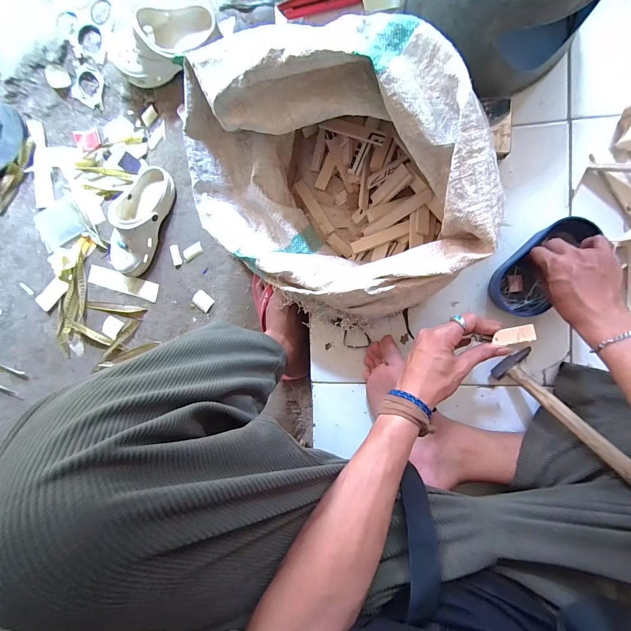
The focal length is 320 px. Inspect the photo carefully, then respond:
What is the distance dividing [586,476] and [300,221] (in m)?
0.513

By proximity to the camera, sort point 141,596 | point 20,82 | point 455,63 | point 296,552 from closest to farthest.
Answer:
point 141,596 → point 296,552 → point 455,63 → point 20,82

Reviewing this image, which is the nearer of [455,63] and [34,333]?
[455,63]

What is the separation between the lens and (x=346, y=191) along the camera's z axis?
0.521 meters

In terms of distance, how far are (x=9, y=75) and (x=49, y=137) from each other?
0.140 m

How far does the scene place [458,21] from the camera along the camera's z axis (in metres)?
0.390

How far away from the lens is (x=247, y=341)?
17.97 inches

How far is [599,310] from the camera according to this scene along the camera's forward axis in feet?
1.224

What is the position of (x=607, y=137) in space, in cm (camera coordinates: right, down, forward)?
(42.2, -25.7, 46.7)

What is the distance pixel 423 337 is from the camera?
1.303 ft

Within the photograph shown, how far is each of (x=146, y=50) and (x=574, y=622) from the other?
105.0 cm

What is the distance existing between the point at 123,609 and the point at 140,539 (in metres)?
0.058

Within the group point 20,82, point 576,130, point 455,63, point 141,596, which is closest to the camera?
point 141,596

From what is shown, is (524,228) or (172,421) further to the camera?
(524,228)

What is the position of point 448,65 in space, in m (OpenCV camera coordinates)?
(0.135, -0.256, 0.330)

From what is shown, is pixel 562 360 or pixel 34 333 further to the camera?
pixel 34 333

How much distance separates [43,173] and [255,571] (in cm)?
95.7

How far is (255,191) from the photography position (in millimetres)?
475

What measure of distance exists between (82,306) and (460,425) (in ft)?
2.780

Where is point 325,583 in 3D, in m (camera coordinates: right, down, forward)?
(0.008, 0.220, 0.264)

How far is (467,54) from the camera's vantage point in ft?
1.361

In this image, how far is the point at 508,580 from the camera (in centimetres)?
34.6

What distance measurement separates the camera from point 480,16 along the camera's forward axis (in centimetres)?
36.6
